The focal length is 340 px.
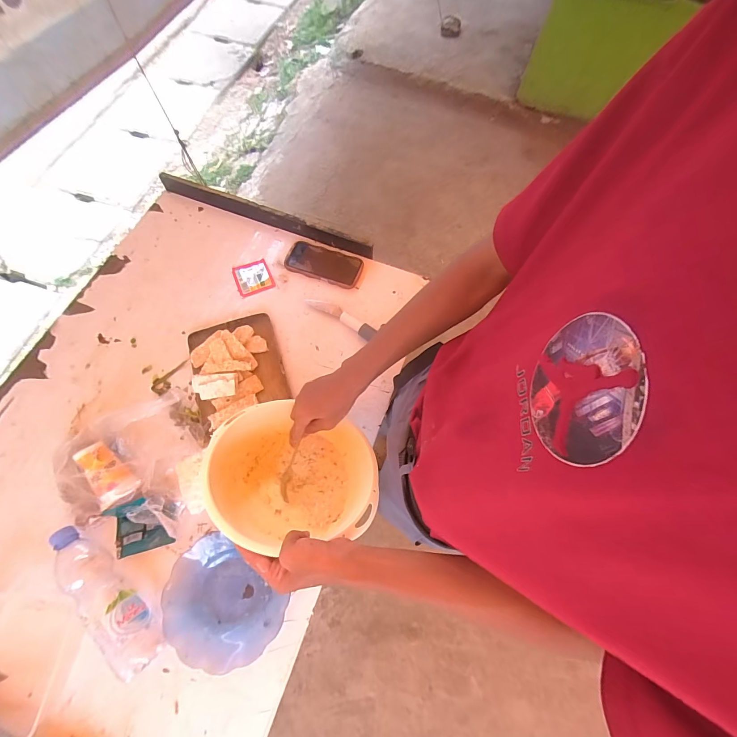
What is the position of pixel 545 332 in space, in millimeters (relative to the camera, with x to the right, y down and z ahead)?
(132, -26, 252)

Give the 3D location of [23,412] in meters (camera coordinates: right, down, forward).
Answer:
(-0.639, 0.081, 0.627)

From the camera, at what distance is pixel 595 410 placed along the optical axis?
189 mm

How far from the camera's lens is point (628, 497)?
0.164m

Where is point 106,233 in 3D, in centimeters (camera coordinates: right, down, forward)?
(-151.0, -77.7, 195.4)

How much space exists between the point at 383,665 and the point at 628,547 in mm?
1329

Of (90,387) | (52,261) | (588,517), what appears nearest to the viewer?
(588,517)

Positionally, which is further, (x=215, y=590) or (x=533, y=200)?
(x=215, y=590)

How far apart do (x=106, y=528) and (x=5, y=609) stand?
0.176 meters

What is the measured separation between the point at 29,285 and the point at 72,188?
2.312 feet

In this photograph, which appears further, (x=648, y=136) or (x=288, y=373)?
(x=288, y=373)

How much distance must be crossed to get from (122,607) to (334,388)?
17.13 inches

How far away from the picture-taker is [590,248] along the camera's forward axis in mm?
234

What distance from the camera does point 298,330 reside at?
0.715m

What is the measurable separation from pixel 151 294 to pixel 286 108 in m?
2.107

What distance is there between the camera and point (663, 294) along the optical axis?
16.5 cm

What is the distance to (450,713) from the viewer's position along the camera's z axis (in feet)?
3.620

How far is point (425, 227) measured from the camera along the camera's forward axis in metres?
1.907

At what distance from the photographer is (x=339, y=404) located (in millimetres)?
490

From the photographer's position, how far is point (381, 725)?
108.1 centimetres

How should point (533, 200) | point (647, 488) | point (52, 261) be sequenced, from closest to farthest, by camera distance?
point (647, 488)
point (533, 200)
point (52, 261)

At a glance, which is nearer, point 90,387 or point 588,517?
point 588,517

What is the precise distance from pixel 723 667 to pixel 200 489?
0.615m
